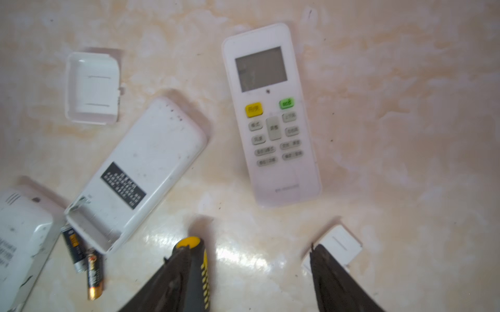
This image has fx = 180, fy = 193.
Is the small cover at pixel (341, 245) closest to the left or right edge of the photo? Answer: right
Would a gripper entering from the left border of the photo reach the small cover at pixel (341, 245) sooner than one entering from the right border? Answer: no
